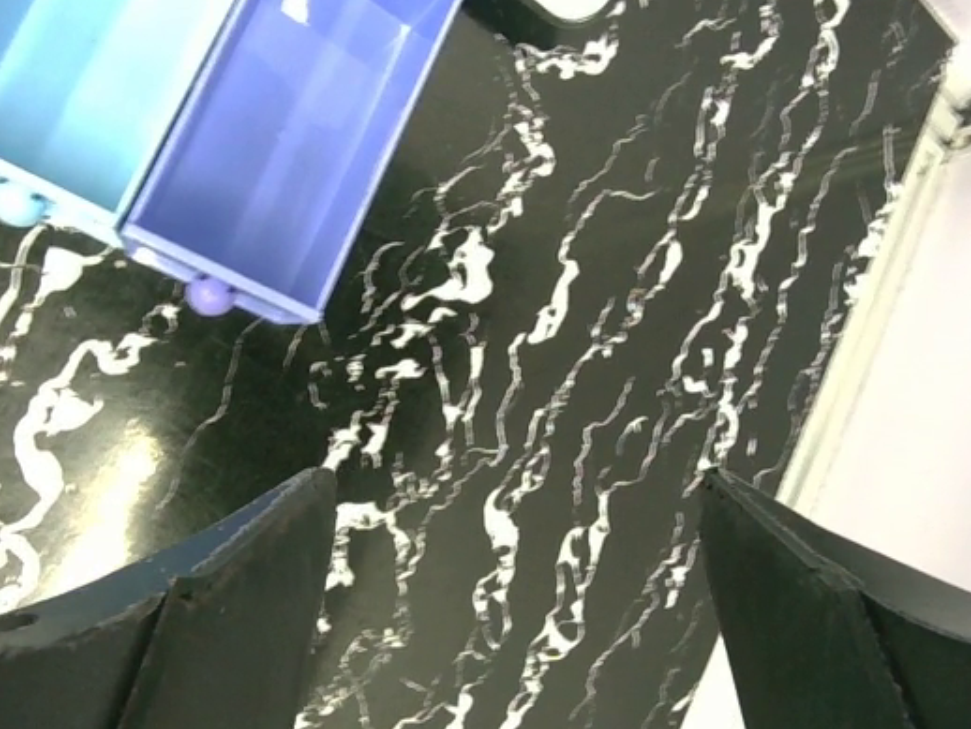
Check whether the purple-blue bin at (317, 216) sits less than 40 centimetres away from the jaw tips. yes
